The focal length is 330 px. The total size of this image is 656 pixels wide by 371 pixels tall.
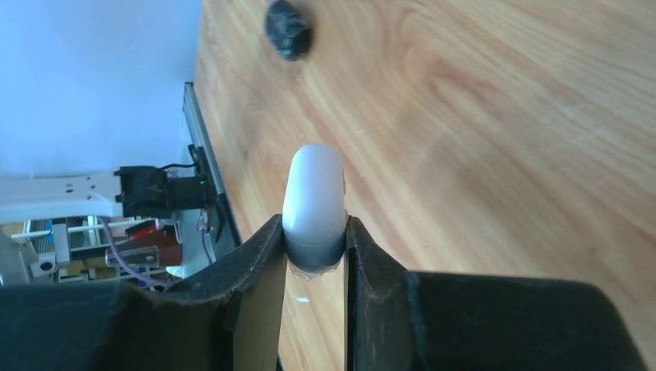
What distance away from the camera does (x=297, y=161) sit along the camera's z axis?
145 mm

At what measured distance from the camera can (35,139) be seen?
743 millimetres

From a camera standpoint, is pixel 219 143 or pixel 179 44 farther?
pixel 179 44

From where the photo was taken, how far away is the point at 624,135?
11.2 cm

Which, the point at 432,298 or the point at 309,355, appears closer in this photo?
the point at 432,298

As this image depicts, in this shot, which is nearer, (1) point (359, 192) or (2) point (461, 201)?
(2) point (461, 201)

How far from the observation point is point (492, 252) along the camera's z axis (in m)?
0.15

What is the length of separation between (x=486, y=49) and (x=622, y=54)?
2.02 inches

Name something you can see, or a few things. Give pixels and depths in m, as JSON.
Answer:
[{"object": "case", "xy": [314, 194], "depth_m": 0.124}]

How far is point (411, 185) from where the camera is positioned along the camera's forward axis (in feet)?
0.65

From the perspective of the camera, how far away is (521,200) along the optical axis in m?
0.14

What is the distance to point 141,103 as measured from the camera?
0.78 meters

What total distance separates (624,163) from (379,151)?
0.415ft

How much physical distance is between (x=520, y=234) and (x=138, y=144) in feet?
3.03

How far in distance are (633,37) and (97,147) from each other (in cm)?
97.7

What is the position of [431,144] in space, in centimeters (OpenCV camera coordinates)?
(5.8, -2.2, 18.2)

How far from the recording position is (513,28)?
0.14 metres

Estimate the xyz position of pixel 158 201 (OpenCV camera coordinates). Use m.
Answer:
(-0.276, 0.030, 0.551)
